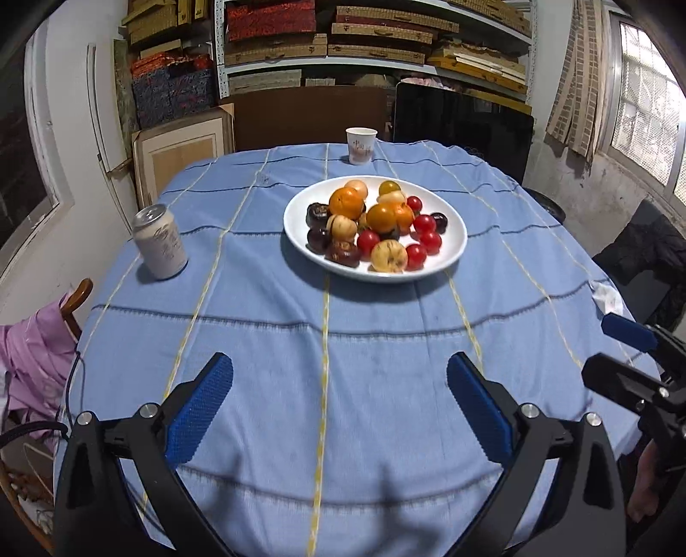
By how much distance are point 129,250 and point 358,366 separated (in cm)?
41.4

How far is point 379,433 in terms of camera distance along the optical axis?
189 mm

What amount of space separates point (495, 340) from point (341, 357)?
0.171 metres

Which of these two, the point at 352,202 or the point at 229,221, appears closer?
the point at 352,202

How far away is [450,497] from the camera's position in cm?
14.1

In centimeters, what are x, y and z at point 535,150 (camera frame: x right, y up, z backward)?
(136.4, 91.7, -127.6)

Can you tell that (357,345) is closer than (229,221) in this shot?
Yes

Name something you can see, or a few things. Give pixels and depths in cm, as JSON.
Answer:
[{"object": "paper cup", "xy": [359, 146], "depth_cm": 54.5}, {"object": "white oval plate", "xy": [455, 253], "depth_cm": 30.7}]

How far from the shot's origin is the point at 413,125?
3.942ft

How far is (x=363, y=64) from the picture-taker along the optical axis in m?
1.041

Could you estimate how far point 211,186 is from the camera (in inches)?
19.92

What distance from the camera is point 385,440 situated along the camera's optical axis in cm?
18.5

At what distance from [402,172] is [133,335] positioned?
60.0 cm

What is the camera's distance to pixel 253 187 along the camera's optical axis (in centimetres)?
49.3

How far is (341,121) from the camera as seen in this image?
4.037 ft

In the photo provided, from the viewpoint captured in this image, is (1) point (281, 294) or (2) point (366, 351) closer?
(2) point (366, 351)

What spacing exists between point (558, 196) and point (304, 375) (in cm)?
186.5

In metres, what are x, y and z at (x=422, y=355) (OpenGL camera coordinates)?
(0.081, -0.072, -0.243)
